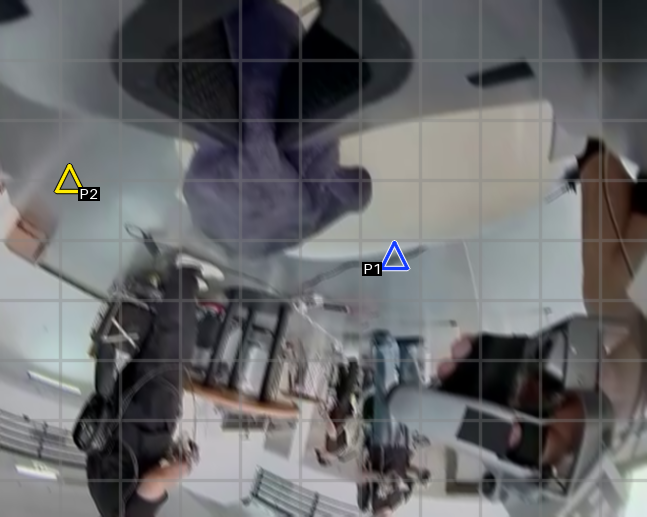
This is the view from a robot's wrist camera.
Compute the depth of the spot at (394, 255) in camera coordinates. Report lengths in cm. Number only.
94.8
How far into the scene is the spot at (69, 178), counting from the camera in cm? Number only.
58.8
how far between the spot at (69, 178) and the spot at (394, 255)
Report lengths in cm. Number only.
156.2
